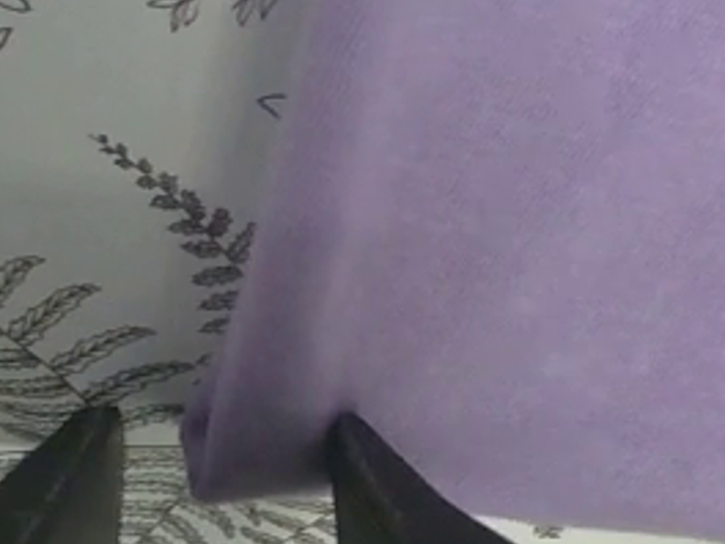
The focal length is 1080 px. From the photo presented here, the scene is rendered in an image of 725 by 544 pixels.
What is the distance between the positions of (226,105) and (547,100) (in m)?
0.036

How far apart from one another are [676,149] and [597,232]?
0.013m

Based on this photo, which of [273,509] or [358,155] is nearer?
[358,155]

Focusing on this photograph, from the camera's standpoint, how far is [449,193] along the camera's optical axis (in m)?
0.130

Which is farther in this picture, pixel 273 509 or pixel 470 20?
pixel 273 509

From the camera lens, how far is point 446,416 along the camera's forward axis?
0.151 m

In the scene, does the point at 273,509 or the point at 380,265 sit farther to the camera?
the point at 273,509

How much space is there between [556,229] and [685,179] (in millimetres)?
15

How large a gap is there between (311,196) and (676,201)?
0.043 metres

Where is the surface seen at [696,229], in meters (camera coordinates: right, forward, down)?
(0.040, 0.136, -0.005)

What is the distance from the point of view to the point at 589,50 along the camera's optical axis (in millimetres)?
120

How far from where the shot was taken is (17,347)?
0.446ft

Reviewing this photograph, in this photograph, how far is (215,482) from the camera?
153 mm

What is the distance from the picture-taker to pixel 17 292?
13.1cm

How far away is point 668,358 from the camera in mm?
148

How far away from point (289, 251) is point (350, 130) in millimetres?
18

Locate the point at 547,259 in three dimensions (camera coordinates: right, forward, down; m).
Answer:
(0.022, 0.137, -0.001)

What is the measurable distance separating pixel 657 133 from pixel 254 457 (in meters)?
0.069

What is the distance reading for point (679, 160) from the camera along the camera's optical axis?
0.129 meters

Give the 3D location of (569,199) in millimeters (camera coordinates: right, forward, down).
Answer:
(24, 131, -8)

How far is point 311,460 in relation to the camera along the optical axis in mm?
154
